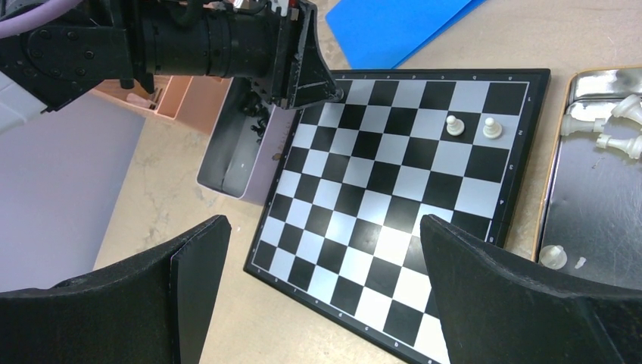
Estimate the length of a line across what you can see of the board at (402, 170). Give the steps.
True size ≈ 27.8 cm
Endpoints: (349, 328), (436, 70)
Size in the image = √((436 - 349)² + (328 - 70)²) = 272 px
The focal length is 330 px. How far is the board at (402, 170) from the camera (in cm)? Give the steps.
Distance from the camera = focal length × true size / size in the image = 330 × 27.8 / 272 = 33.7 cm
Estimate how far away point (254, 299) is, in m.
0.424
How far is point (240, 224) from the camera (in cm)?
47.4
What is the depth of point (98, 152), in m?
0.690
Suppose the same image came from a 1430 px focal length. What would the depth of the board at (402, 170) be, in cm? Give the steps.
Distance from the camera = focal length × true size / size in the image = 1430 × 27.8 / 272 = 146.2 cm
